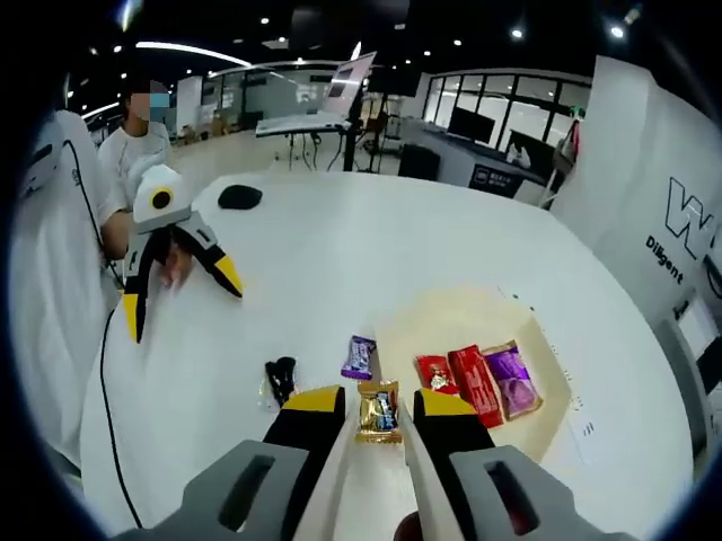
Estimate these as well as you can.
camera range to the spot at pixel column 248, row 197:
38.9 centimeters
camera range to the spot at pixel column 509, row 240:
46.3 centimeters
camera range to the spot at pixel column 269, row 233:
34.0 centimeters
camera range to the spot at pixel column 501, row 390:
19.3 centimeters
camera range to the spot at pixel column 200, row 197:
41.3 centimeters
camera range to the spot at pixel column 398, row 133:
357.2 centimeters
